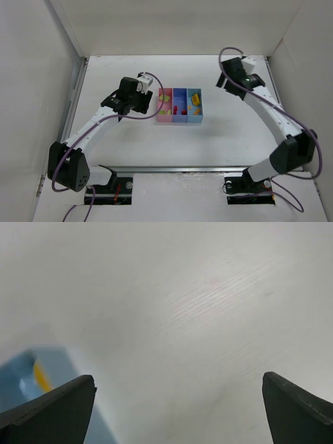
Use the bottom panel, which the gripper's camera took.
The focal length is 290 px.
Question: The light blue bin at pixel (91, 437) is on the left or the right of the end effector?
Answer: left

Question: How far forward is the light blue bin at pixel (91, 437), measured from the fingertips along where the gripper points? Use cm. Roughly is fine.
Answer: about 3 centimetres

